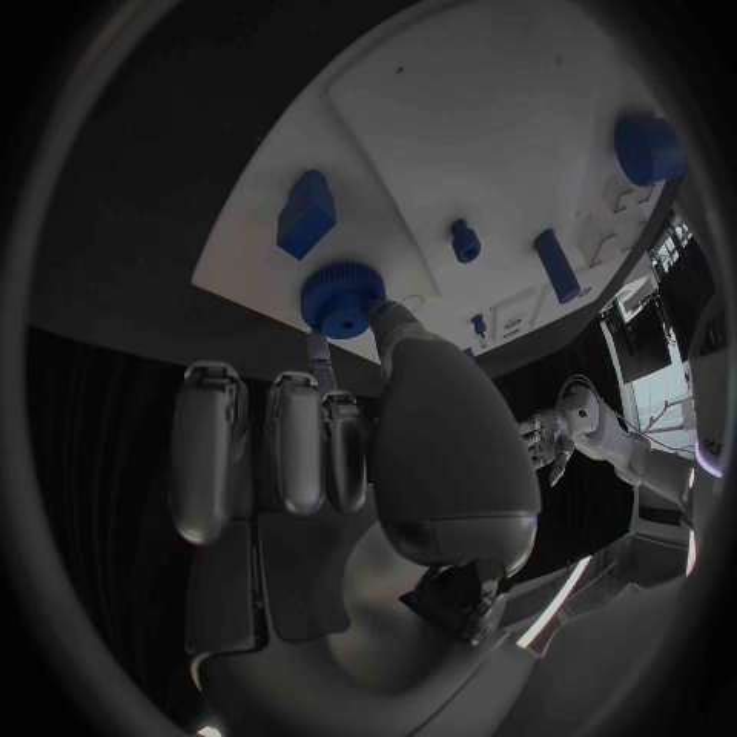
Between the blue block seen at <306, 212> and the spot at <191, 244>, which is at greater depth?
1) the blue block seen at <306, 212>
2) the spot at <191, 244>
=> 2) the spot at <191, 244>
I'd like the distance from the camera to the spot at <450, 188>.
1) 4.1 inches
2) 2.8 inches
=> 2) 2.8 inches
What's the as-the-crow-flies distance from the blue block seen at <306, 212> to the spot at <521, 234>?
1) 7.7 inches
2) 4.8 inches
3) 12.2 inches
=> 2) 4.8 inches
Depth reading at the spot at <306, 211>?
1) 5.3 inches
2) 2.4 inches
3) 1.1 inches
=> 2) 2.4 inches
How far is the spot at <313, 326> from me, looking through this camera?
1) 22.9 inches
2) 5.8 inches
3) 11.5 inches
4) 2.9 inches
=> 2) 5.8 inches
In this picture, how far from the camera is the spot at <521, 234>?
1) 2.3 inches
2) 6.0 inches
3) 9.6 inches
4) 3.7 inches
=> 4) 3.7 inches
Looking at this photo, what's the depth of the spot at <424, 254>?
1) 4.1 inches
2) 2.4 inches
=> 1) 4.1 inches
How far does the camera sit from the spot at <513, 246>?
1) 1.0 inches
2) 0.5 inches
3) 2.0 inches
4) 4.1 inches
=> 4) 4.1 inches
